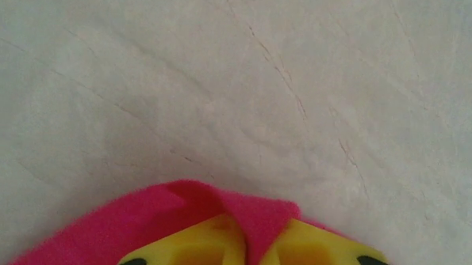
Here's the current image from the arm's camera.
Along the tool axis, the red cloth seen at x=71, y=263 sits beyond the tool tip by 0.04 m.
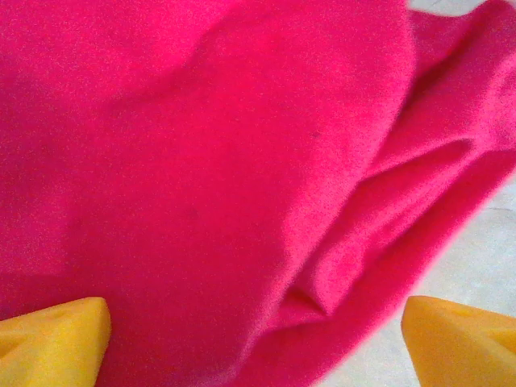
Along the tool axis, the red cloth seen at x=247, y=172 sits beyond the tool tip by 0.04 m.
